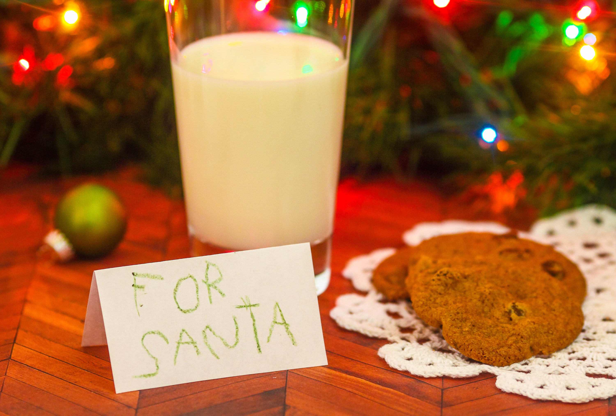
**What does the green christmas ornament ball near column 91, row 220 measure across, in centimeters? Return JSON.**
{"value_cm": 3.0}

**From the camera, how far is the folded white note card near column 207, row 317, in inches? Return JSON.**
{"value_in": 12.9}

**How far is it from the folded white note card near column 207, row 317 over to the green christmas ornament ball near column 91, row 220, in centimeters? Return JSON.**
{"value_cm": 10.0}

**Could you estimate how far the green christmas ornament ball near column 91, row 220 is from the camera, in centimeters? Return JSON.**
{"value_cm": 39.8}

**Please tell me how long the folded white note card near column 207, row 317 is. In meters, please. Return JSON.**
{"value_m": 0.087}

